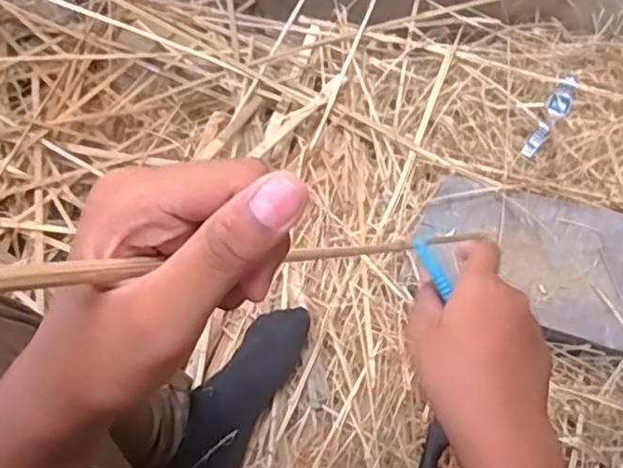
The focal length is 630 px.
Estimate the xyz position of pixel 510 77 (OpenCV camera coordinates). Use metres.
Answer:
(0.309, -0.243, 0.964)

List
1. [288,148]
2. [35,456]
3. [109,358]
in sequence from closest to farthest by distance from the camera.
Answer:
[109,358] → [35,456] → [288,148]

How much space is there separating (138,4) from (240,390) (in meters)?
0.86

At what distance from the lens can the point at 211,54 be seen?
1.13 m

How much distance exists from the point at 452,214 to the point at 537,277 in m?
0.14

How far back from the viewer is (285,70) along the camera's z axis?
3.558 ft

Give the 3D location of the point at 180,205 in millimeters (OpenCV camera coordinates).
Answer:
(-44, -9, 215)

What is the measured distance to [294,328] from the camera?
2.627 ft

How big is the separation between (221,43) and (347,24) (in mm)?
251

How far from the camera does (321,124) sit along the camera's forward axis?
3.248 feet

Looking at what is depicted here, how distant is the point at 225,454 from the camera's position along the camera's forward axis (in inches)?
29.44

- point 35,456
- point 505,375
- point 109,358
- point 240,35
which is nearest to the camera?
point 109,358

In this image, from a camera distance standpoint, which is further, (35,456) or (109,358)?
(35,456)

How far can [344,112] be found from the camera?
3.243 ft

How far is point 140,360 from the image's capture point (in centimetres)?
20.7

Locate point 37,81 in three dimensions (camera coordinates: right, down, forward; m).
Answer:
(-0.484, -0.269, 1.130)

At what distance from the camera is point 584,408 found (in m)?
0.69

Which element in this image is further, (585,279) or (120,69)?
(120,69)

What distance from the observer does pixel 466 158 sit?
3.018 ft

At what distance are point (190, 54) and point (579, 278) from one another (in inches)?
30.70

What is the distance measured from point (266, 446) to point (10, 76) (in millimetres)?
792

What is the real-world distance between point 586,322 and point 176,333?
0.63 meters

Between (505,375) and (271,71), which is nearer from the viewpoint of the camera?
(505,375)
